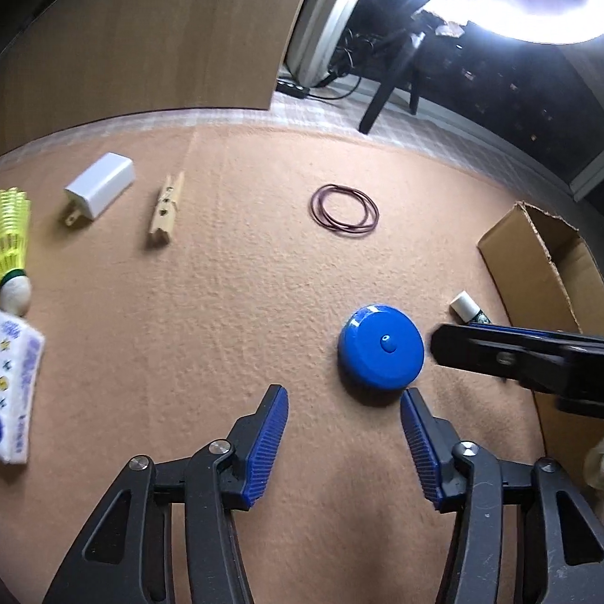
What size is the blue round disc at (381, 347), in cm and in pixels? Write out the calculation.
Real size ~ 5.0 cm
Edges: (345, 325), (420, 371)
Apparent size = sqrt((420 - 345)**2 + (371 - 325)**2) = 88 px
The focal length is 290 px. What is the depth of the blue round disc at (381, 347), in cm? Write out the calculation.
Depth = focal length * real size / apparent size = 290 * 5.0 / 88 = 16.5 cm
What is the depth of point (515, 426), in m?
0.180
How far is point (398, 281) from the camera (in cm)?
19.6
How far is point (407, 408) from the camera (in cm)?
10.6
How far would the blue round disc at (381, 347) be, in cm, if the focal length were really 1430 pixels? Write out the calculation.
Depth = focal length * real size / apparent size = 1430 * 5.0 / 88 = 81.2 cm
